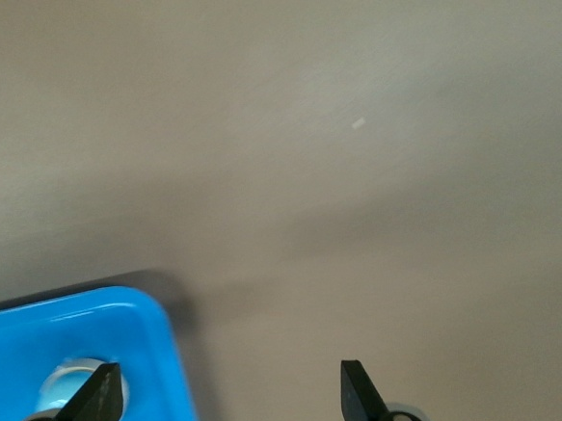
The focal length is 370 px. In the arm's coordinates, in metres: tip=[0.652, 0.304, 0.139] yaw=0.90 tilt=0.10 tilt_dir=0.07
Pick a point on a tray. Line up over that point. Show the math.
Tray: pixel (152, 332)
Where the gripper would land: (228, 272)
Gap right in the picture ~ -0.057 m
Gap up in the picture ~ -0.035 m
Picture right, in the arm's axes = (cos(yaw), sin(yaw)) = (cos(0.90), sin(0.90)) = (0.622, 0.783)
Picture up, in the arm's axes = (-sin(yaw), cos(yaw)) = (-0.783, 0.622)
Move = gap right * picture right + gap up * picture up = -0.057 * (0.622, 0.783) + (-0.035) * (-0.783, 0.622) = (-0.008, -0.066) m
Target = tip + move = (0.652, 0.304) + (-0.008, -0.066) = (0.644, 0.238) m
Length of the move = sqrt((-0.008)**2 + (-0.066)**2) = 0.066 m
Lined up to begin with (within 0.02 m)? 0.066 >= 0.02, so no
